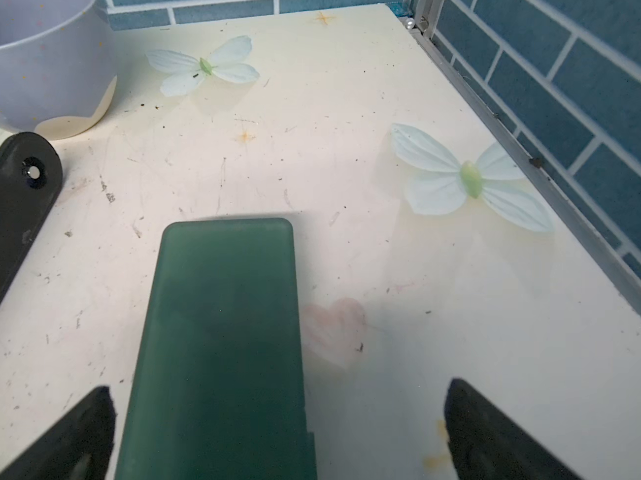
- If the robot finishes with the cup at pixel column 17, row 69 and moves on to the dark green block at pixel column 215, row 424, is its sideways motion in the image to the right or left?
- Right
- Is it untrue that the cup at pixel column 17, row 69 is not left of the dark green block at pixel column 215, row 424?
- Yes
- Scrolling through this picture from its lower end, which of the dark green block at pixel column 215, row 424 or the cup at pixel column 17, row 69 do you come across first?
- The dark green block
- A shout from the camera bounces off each object. Which of the cup at pixel column 17, row 69 or the dark green block at pixel column 215, row 424 sends its echo back slower?
- The cup
- Would the camera flash's light be stronger by the time it reached the cup at pixel column 17, row 69 than at the dark green block at pixel column 215, row 424?
- No
